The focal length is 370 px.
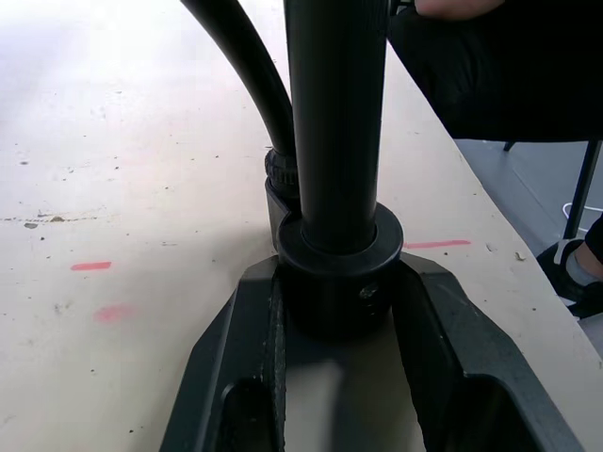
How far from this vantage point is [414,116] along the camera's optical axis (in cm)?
17.9

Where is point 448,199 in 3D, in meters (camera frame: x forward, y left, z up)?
(0.136, -0.053, 0.010)

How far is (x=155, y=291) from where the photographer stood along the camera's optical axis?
0.104m

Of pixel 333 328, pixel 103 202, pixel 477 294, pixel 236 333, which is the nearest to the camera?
pixel 236 333

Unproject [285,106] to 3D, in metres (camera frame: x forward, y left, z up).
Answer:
(0.082, 0.004, 0.026)

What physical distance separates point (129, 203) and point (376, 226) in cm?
9.0

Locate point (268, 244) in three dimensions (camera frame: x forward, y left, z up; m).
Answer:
(0.117, 0.011, -0.006)

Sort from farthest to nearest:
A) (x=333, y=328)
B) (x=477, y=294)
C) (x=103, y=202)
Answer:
(x=103, y=202), (x=477, y=294), (x=333, y=328)

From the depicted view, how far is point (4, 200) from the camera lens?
128mm

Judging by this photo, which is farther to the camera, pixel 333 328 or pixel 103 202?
pixel 103 202

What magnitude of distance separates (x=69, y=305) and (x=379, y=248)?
86 millimetres

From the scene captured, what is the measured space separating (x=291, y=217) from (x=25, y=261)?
0.086 m

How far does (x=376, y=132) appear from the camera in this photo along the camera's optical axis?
0.065 metres

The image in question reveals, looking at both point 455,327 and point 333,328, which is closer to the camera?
point 455,327

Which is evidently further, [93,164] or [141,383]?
[93,164]

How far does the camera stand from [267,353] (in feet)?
0.200

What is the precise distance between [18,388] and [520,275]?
5.40 inches

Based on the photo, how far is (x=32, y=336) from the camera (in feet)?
0.310

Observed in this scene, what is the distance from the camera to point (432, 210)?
0.131 meters

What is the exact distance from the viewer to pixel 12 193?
13.1 cm

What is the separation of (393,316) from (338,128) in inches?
2.04

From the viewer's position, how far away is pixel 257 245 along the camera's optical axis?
11.6cm

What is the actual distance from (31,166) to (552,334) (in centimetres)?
18.6
